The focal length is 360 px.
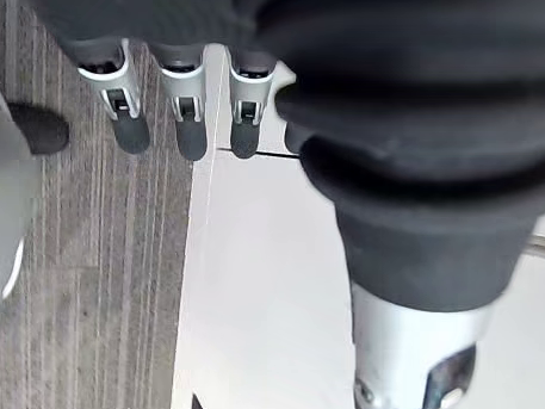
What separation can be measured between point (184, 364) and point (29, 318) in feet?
0.928

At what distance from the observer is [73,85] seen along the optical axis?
535 mm

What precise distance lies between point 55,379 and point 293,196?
544mm

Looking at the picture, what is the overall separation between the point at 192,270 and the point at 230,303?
11.0cm

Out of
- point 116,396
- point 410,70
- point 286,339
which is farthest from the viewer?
point 116,396

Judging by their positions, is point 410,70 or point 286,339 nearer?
point 410,70

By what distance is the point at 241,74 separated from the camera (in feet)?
0.445

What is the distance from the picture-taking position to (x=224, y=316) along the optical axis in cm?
64.5

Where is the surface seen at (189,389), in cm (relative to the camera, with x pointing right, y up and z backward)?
(-16.1, -35.7, -69.6)

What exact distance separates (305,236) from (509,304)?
24.0 centimetres

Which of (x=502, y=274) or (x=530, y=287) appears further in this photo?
(x=530, y=287)

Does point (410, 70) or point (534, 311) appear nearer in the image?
point (410, 70)

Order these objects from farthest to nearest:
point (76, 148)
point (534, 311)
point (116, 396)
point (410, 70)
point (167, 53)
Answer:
point (116, 396) → point (76, 148) → point (534, 311) → point (167, 53) → point (410, 70)

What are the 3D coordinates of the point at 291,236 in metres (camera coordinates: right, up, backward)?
(0.024, -0.040, -0.447)

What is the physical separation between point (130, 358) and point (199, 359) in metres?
0.127

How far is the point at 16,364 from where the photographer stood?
59.5cm

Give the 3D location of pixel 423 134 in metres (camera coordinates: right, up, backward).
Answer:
(0.018, 0.008, -0.042)

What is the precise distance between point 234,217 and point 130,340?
0.307 meters

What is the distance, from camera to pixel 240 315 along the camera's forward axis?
598 mm

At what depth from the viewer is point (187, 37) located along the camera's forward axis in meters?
0.073

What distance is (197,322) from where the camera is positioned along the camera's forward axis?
2.261 ft

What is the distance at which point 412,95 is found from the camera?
0.139ft

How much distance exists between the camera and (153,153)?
1.987 feet
